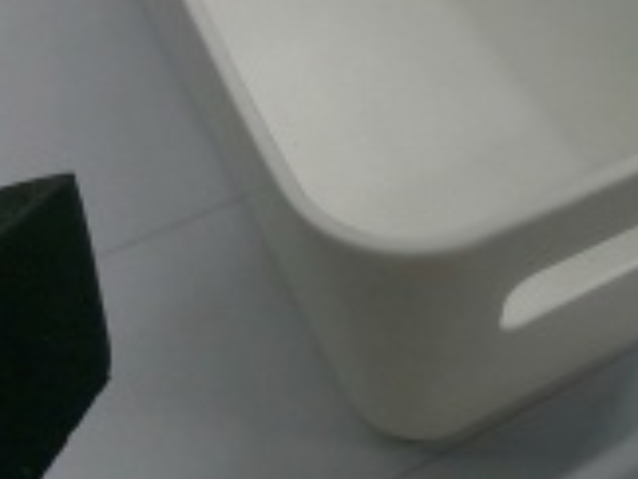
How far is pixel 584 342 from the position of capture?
0.607ft

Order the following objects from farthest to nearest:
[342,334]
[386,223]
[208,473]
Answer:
[386,223] → [208,473] → [342,334]

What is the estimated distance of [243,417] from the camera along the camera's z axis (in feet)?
0.69

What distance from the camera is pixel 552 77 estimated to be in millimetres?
233

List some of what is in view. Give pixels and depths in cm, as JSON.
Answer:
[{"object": "empty white bin", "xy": [425, 61], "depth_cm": 26.9}]

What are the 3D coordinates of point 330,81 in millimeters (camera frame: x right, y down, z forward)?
(5, -48, 269)

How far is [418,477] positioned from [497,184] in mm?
87

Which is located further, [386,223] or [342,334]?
[386,223]

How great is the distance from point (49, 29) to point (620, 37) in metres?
0.19

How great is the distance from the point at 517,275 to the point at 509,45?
0.433ft

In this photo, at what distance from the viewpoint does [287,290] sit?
0.755ft

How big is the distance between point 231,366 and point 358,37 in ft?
0.38

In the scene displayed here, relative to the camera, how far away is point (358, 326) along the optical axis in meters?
0.15

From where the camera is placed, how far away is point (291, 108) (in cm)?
26.5

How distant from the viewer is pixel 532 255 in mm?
132

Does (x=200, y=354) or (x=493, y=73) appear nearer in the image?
(x=200, y=354)

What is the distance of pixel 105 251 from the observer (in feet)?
0.80

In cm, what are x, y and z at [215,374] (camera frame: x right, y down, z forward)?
(-2.5, 3.4, 22.0)
